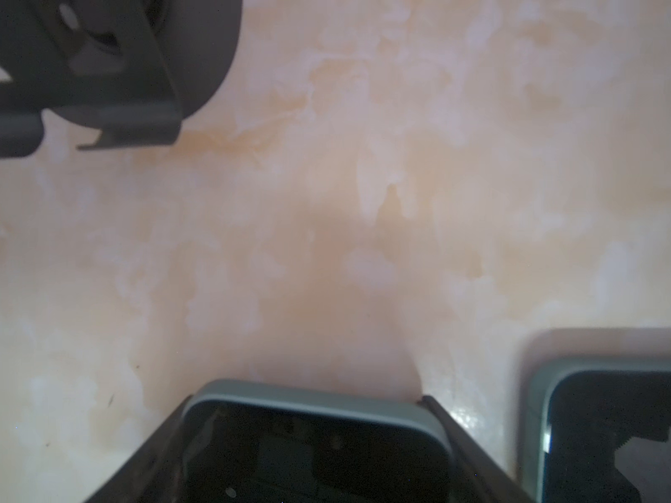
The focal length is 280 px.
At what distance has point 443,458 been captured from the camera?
0.072 metres

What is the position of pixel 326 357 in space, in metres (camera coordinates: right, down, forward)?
(-0.004, 0.034, 0.098)

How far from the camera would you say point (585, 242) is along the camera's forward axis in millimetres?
99

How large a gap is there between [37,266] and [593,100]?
193mm

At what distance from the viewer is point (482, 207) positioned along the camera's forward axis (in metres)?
0.097

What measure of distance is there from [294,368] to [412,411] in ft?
0.134

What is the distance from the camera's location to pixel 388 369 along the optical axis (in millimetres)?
99

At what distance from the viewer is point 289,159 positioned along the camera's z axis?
3.65 inches

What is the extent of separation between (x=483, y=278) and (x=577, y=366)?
0.110ft

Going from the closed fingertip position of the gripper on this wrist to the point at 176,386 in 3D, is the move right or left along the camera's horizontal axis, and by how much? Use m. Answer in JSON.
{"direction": "left", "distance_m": 0.047}

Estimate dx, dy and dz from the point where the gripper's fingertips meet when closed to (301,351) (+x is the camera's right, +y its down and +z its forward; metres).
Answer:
(-0.001, -0.019, 0.004)

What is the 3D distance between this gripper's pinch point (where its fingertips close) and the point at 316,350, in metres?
0.020

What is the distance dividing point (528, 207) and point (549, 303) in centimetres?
3.0

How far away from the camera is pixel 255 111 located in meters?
0.091

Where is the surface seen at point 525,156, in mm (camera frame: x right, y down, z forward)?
(59, -28, 96)

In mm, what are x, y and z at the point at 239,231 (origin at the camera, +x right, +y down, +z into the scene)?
(-33, -6, 94)

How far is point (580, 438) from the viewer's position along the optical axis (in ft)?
0.304

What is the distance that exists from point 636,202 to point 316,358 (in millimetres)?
111

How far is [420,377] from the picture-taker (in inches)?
3.92

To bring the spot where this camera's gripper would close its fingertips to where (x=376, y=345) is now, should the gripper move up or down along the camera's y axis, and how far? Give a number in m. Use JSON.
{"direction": "up", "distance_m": 0.021}

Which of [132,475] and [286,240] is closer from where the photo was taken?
[132,475]

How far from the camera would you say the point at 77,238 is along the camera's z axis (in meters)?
0.091

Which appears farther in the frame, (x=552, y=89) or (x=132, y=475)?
(x=552, y=89)

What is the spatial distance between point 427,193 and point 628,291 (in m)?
0.070
